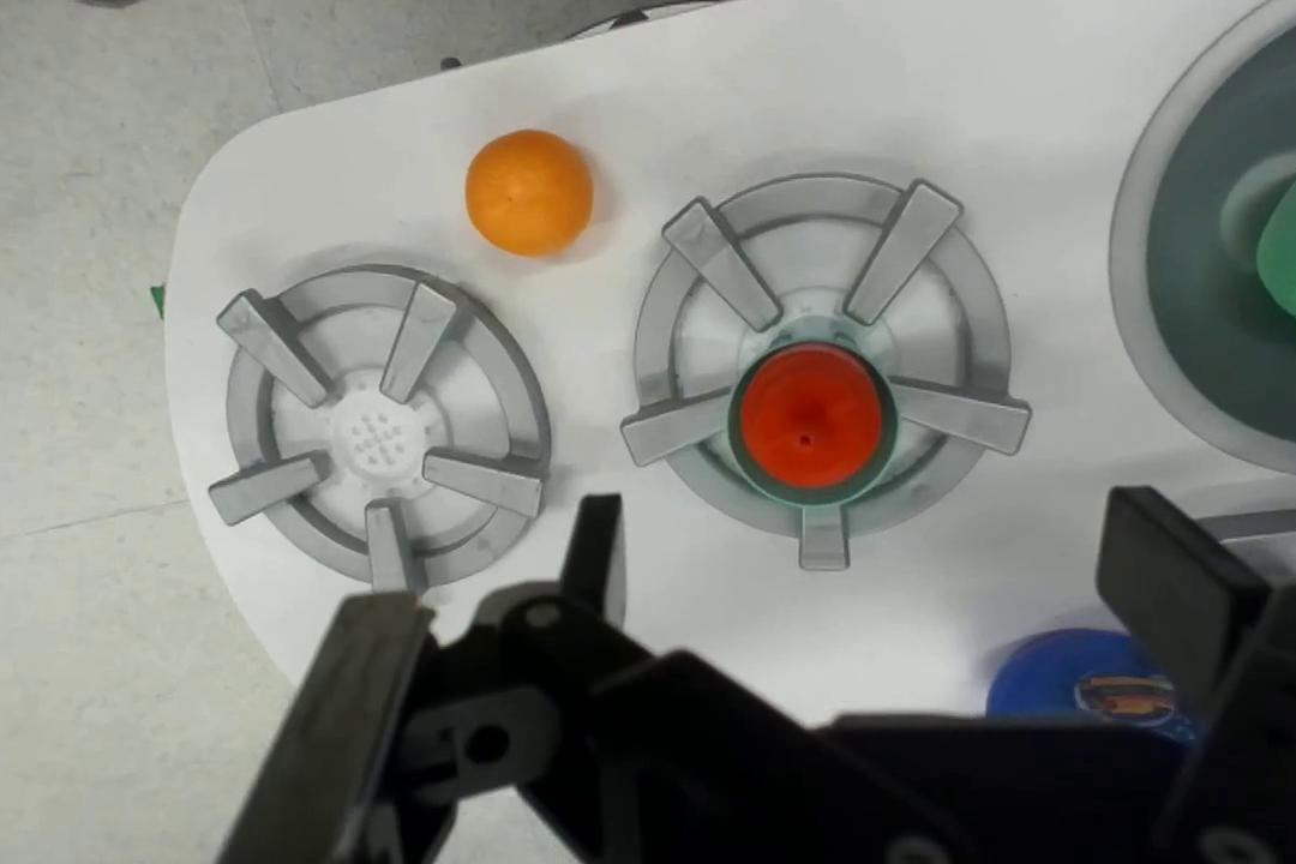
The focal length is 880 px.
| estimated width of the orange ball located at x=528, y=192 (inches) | 1.6 |
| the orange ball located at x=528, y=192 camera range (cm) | 28.3 |
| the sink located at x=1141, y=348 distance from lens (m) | 0.296 |
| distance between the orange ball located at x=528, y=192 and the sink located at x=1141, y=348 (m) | 0.210 |
